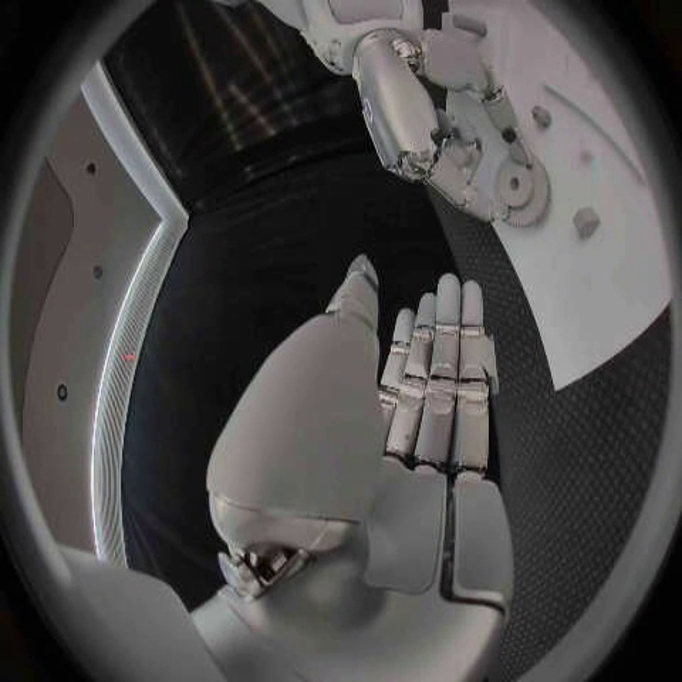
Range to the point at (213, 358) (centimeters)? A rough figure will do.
Maybe 76 cm.
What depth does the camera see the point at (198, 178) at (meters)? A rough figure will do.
Close to 1.13 m.
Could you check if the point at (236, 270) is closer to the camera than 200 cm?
Yes
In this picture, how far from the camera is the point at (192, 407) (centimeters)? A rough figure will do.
69 cm.
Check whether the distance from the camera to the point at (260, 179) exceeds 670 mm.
Yes
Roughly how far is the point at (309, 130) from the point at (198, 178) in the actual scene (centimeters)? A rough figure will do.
Looks like 99 cm.
